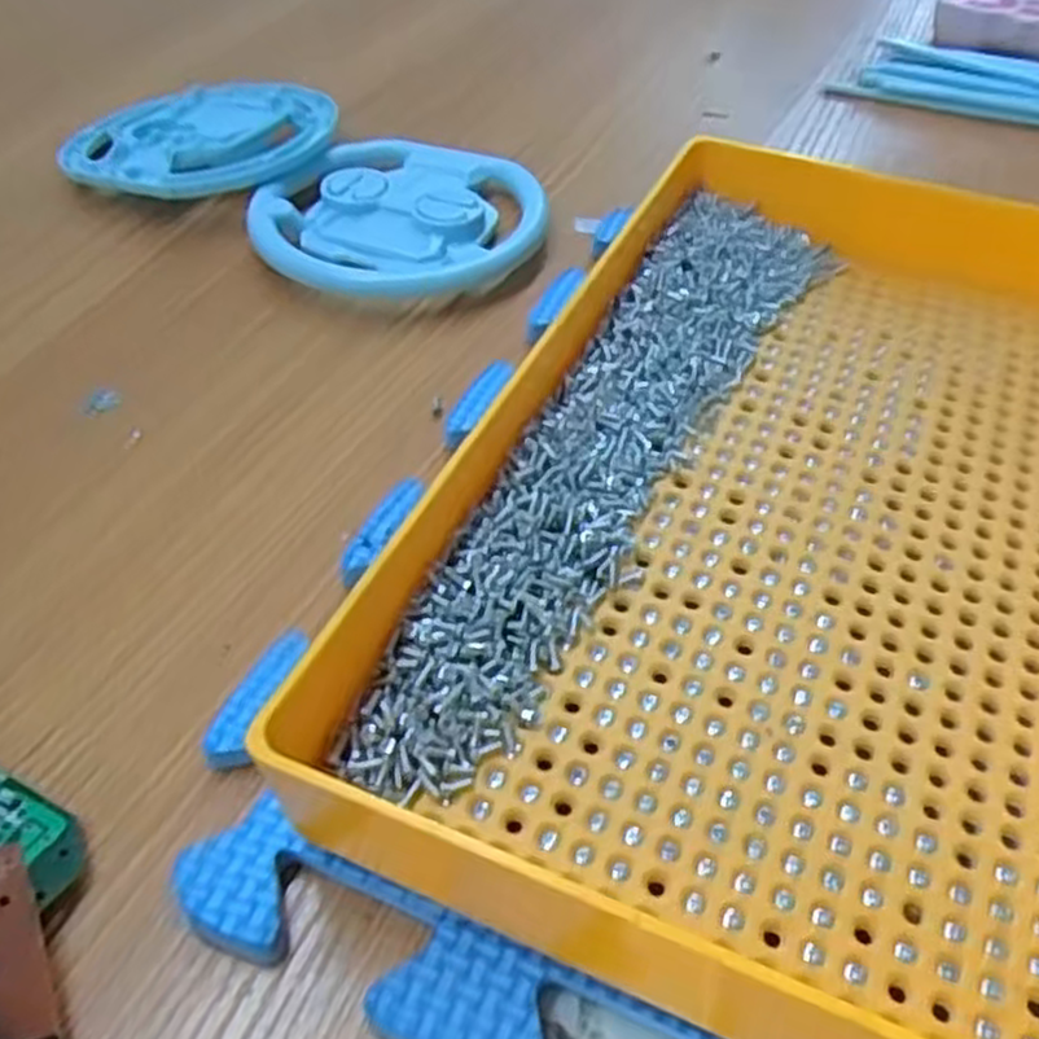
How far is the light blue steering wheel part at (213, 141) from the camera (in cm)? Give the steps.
Endpoints: (58, 168), (337, 113)
True size ≈ 11.1 cm
Size in pixels = √((337 - 58)² + (168 - 113)²) = 284 px
Focal length ≈ 970 px
Depth = focal length × true size / size in pixels = 970 × 11.1 / 284 = 37.9 cm
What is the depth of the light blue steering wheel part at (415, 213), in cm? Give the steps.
Endpoints: (245, 222), (549, 222)
True size ≈ 10.9 cm
Size in pixels = 549 - 245 = 304 px
Depth = focal length × true size / size in pixels = 970 × 10.9 / 304 = 34.8 cm
